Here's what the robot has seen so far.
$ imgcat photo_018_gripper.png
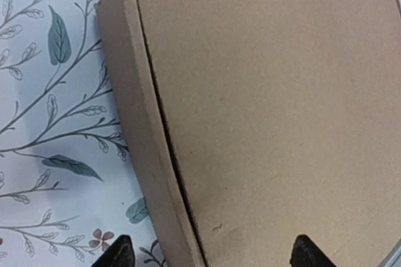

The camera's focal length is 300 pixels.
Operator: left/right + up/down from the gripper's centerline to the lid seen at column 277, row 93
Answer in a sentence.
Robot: The end effector points straight at the lid seen at column 277, row 93 after shifting 3.1 centimeters to the right and 2.8 centimeters up.
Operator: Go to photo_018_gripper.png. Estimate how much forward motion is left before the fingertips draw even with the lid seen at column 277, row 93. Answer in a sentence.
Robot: In the gripper's forward direction, the gap from the tips to the lid seen at column 277, row 93 measures 7.0 centimeters.
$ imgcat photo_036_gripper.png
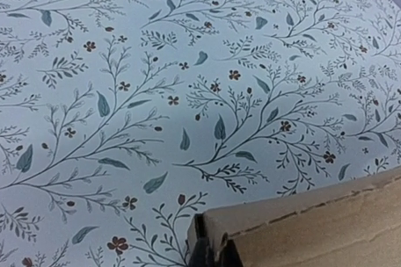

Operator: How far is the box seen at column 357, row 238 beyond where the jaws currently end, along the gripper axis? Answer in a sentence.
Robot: In the gripper's forward direction, the gap from the tips to the box seen at column 357, row 238 measures 3.4 centimeters.
